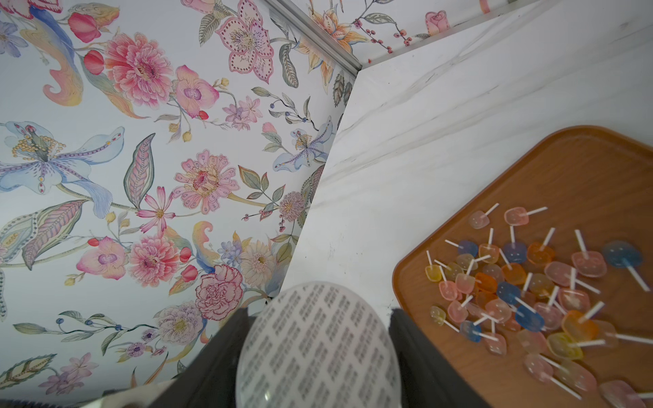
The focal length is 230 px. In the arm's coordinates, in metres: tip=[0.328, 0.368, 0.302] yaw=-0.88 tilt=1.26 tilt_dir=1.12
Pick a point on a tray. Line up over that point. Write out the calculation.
Tray: at (586, 173)
Where the gripper would land: (320, 325)
Offset right in the picture ≈ 0.106 m
Offset up in the picture ≈ 0.143 m
Picture right, in the arm's axes = (cos(yaw), sin(yaw)) = (cos(-0.88), sin(-0.88)) = (0.637, -0.771)
Picture up, in the arm's axes = (-sin(yaw), cos(yaw)) = (0.771, 0.637)
Move = offset right × picture right + offset up × picture up = 0.106 × (0.637, -0.771) + 0.143 × (0.771, 0.637) = (0.178, 0.009) m
Goal = tip + move = (0.328, 0.368) + (0.178, 0.009) = (0.506, 0.377) m
Distance to move = √(0.178² + 0.009²) = 0.178 m
Lined up already (within 0.02 m)? 0.178 ≥ 0.02, so no
